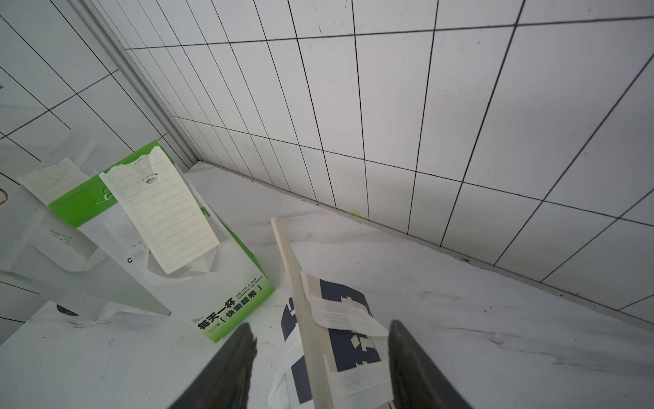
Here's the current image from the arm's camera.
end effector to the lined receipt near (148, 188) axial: 0.19 meters
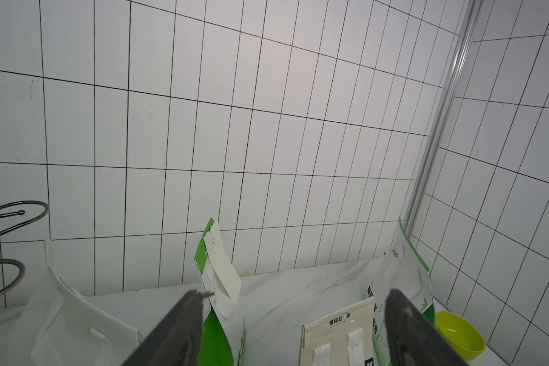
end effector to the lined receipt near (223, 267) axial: 0.27 meters
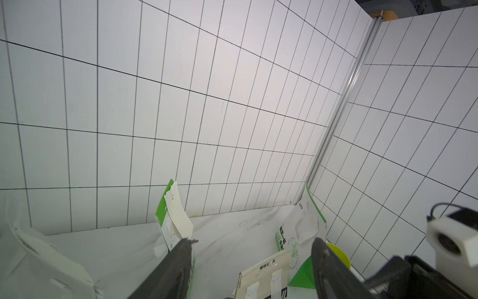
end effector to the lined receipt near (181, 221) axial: 0.23 meters
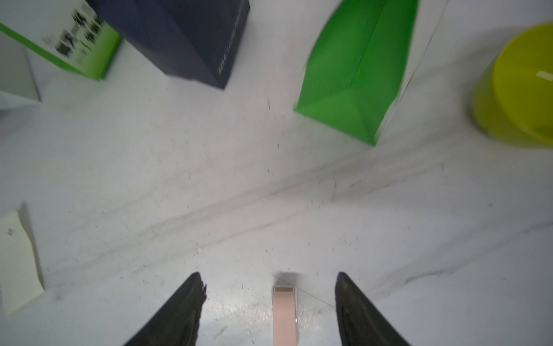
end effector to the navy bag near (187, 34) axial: 0.16 meters
